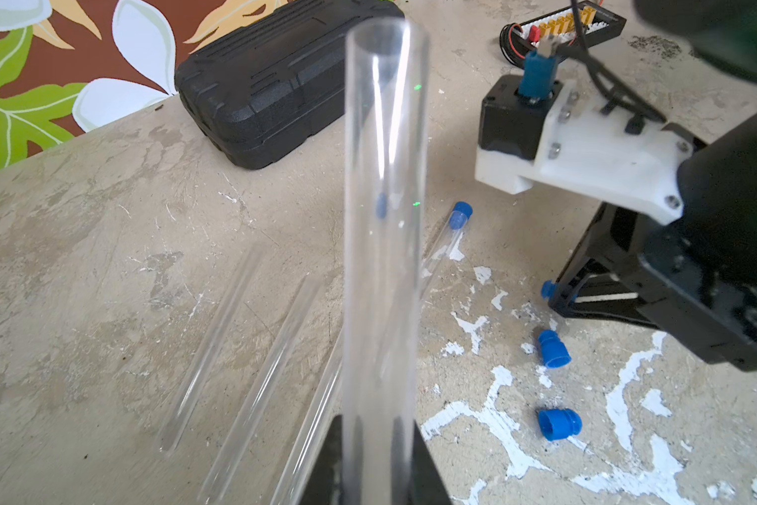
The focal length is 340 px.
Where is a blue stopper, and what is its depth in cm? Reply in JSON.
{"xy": [561, 423], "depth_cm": 19.7}
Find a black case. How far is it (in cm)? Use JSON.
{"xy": [259, 85], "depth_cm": 31.4}
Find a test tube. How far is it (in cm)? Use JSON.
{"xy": [216, 484], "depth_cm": 20.7}
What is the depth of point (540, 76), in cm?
16.3
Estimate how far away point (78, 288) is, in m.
0.29
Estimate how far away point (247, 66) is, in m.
0.33
